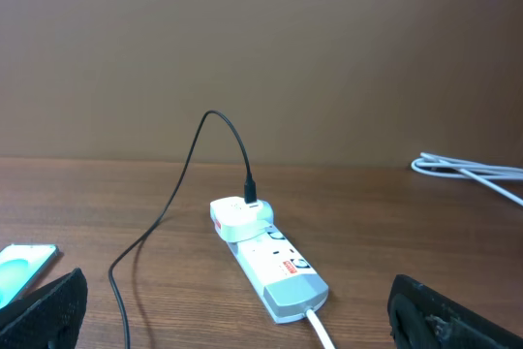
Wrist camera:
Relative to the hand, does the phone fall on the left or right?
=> left
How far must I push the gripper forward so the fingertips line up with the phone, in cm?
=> 18.6
